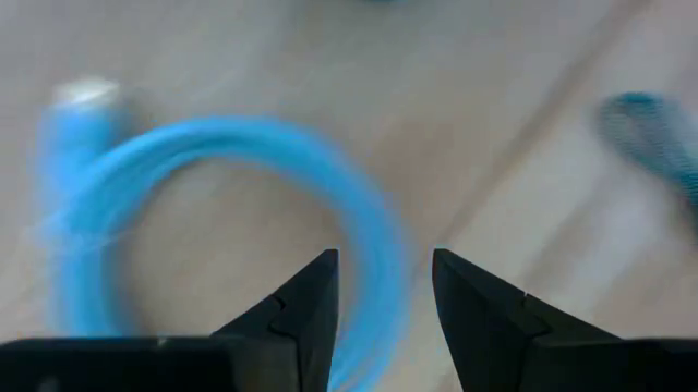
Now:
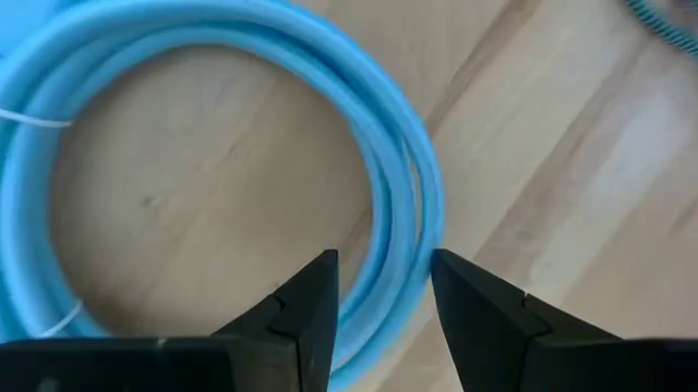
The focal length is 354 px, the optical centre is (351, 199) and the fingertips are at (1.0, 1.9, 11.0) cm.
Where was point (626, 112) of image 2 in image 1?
[606, 214]
